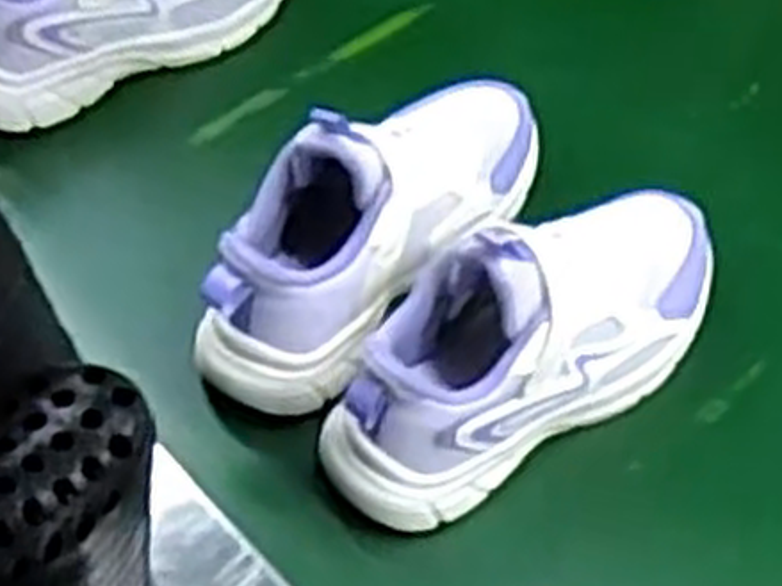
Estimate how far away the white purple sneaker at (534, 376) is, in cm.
67.7
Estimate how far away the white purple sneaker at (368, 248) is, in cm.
71.6
